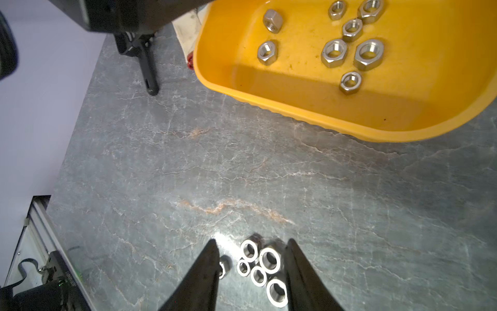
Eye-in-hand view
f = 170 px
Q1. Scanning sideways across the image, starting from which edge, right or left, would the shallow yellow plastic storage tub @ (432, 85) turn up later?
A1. left

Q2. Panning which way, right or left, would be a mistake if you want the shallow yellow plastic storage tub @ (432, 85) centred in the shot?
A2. left

